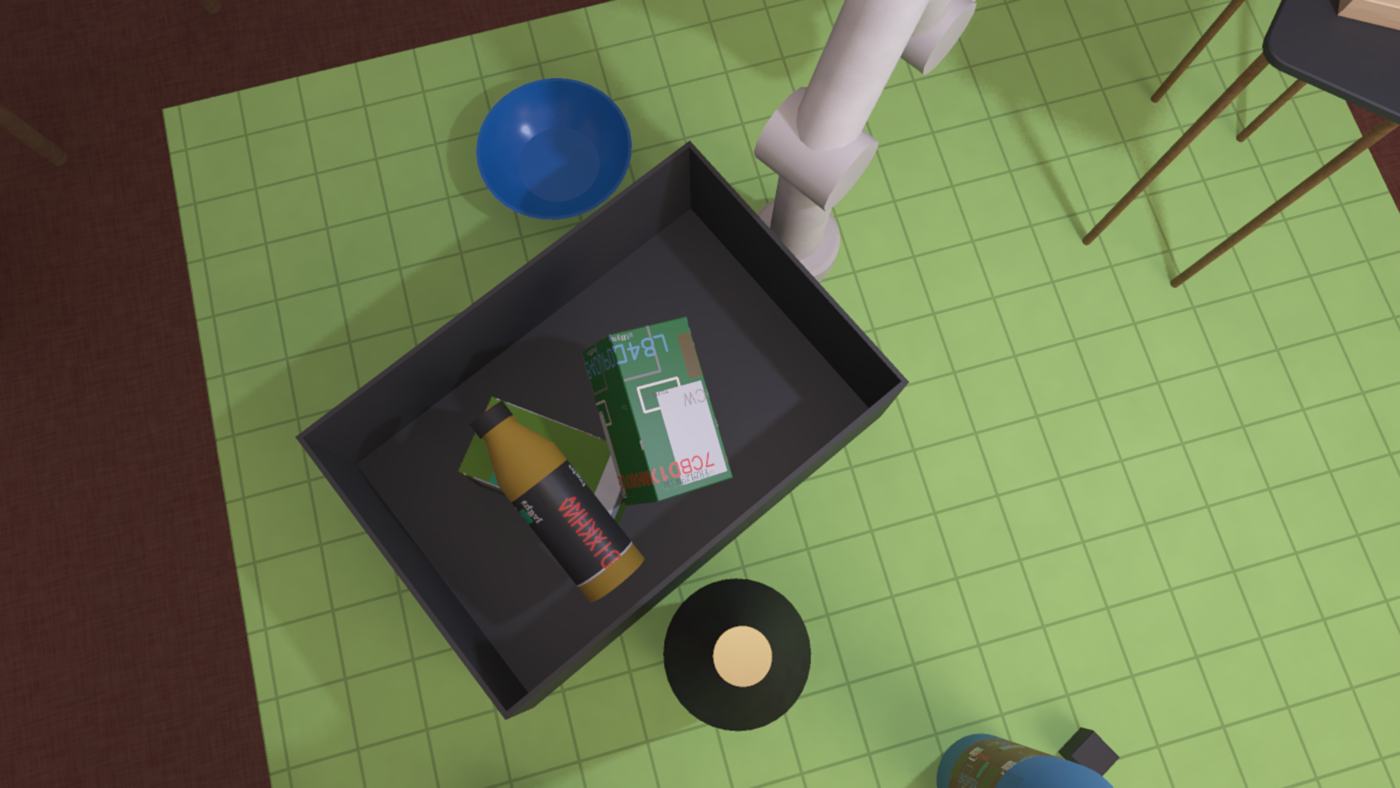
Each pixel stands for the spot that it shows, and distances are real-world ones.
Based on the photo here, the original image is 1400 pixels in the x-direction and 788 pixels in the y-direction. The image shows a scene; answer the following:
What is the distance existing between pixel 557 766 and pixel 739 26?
69.0cm

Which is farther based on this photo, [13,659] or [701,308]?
[13,659]

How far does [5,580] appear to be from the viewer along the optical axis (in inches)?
60.35

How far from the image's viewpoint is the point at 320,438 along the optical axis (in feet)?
2.461

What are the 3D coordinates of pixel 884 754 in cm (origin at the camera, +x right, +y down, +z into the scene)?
(14.8, 29.0, 78.8)

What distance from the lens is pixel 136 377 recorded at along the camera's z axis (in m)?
1.611

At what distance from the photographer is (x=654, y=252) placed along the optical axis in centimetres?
88.8

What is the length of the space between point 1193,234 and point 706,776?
644 millimetres

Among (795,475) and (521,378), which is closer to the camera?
(795,475)

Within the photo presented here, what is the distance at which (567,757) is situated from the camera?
2.583ft

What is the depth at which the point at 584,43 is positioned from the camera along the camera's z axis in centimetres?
94.2

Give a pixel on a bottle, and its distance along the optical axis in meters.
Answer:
(737,654), 0.506 meters

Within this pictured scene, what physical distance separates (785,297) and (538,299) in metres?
0.210

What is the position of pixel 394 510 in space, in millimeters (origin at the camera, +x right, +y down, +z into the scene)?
(-259, 99, 832)

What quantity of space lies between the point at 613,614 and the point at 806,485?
195 millimetres

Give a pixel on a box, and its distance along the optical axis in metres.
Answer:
(656,412), 0.703 metres

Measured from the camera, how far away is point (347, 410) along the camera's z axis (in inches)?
29.26

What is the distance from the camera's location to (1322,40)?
1.915 feet

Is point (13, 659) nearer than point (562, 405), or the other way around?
point (562, 405)
